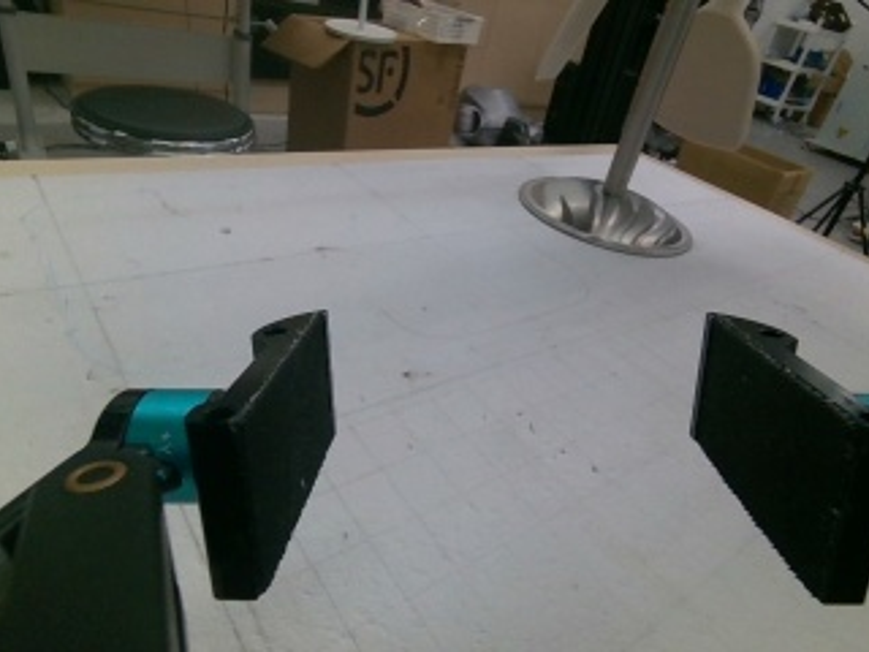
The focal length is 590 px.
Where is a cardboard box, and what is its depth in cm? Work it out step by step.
Pixel: (373, 99)
Endpoints: (291, 84), (457, 84)
Size in pixels = 457 - 291 = 166 px
Actual size ≈ 54.3 cm
Depth = focal length · actual size / size in pixels = 590 · 54.3 / 166 = 193.0 cm
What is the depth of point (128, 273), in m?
0.286
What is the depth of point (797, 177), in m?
2.023
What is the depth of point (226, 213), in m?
0.359
